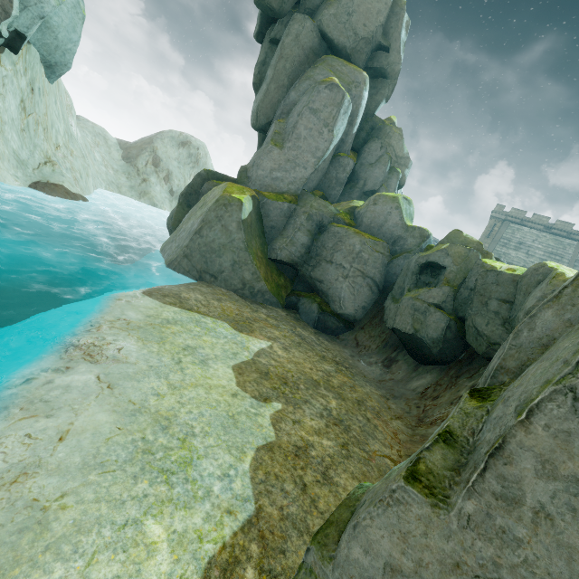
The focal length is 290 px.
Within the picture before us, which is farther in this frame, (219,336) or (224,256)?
(224,256)

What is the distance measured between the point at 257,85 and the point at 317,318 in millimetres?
19063

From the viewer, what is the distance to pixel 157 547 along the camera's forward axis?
11.7 feet

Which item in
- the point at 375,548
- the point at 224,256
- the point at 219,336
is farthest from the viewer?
the point at 224,256

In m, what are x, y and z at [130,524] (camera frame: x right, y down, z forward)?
(-2.02, 2.98, 3.68)

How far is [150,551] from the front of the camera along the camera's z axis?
349 cm

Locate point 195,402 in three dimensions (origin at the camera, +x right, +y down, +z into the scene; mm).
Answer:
(-2068, 2488, 6395)

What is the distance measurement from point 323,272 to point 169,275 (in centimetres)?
872

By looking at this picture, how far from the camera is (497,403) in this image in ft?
7.23

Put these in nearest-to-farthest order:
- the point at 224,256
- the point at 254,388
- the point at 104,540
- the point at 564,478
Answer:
1. the point at 564,478
2. the point at 104,540
3. the point at 254,388
4. the point at 224,256

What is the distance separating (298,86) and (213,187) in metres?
9.06

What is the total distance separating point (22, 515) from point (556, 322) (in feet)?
19.4

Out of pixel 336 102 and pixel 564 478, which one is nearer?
pixel 564 478

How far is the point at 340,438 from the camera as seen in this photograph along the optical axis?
24.5ft

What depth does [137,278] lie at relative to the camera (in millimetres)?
18375

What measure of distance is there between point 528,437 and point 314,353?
1093cm

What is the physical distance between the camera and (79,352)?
6.58 m

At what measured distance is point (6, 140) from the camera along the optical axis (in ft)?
62.6

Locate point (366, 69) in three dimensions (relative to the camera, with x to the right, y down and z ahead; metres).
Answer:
(5.82, -16.59, 21.80)

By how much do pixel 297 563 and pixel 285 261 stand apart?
47.0 ft

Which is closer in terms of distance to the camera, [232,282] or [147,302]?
[147,302]

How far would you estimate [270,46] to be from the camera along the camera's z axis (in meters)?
21.6

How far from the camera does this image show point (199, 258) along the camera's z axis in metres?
15.7
